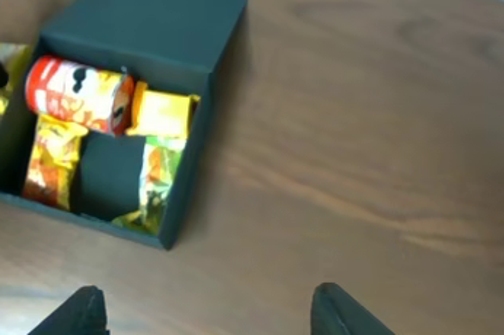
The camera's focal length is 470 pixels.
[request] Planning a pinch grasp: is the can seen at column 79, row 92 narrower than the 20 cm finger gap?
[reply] Yes
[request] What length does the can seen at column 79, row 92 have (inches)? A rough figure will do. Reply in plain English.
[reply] End to end, the can seen at column 79, row 92 spans about 4 in.
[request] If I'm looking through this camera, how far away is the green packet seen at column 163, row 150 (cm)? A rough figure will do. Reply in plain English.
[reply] From the viewpoint of this photo, the green packet seen at column 163, row 150 is 53 cm away.
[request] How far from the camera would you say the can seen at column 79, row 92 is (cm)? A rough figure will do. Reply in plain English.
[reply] The can seen at column 79, row 92 is at a depth of 50 cm.
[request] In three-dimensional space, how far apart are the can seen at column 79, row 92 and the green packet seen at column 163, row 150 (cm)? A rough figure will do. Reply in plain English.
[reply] The can seen at column 79, row 92 and the green packet seen at column 163, row 150 sit about 11 cm from each other.
